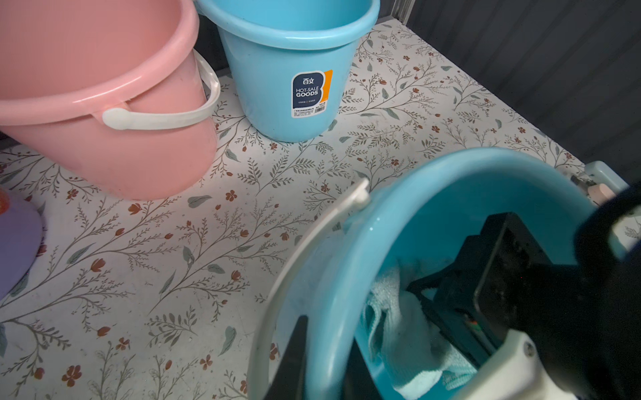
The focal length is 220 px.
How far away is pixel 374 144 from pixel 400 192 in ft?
1.16

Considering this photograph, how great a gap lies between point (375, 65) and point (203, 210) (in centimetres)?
46.4

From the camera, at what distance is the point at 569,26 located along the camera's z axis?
1.392 feet

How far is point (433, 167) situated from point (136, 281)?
0.34 m

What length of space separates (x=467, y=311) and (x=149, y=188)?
336 mm

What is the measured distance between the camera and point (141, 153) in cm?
22.4

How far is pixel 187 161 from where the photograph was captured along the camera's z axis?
0.28 metres

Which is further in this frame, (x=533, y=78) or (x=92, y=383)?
(x=533, y=78)

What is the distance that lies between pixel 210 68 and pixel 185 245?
0.708ft

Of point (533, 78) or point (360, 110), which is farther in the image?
point (533, 78)

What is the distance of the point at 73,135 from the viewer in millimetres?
177

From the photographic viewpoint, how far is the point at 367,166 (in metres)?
0.38

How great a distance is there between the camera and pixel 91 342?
240 mm

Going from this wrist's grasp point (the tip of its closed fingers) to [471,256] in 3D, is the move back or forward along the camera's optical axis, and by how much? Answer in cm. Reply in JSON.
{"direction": "forward", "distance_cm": 2.9}

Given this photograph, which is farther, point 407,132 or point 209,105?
point 407,132

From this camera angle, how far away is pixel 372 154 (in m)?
0.40

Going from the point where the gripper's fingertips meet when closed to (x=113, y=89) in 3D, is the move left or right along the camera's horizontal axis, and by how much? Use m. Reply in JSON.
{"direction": "left", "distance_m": 0.151}

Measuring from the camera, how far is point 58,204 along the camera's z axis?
29.8cm

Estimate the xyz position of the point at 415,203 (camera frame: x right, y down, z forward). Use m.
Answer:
(0.032, 0.001, 0.075)

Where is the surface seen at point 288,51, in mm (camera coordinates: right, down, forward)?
(-33, -145, 235)

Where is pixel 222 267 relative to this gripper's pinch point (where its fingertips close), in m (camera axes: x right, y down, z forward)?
(-0.125, 0.031, 0.193)

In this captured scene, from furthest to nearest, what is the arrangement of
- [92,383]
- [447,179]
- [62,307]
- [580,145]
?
[580,145] > [62,307] > [92,383] > [447,179]

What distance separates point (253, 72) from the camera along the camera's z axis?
0.27 metres

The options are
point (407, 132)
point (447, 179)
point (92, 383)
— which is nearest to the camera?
point (447, 179)

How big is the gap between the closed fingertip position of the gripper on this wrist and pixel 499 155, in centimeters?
10.3

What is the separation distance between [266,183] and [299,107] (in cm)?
11.8

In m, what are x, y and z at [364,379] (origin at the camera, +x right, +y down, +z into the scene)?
(0.012, 0.047, 0.063)
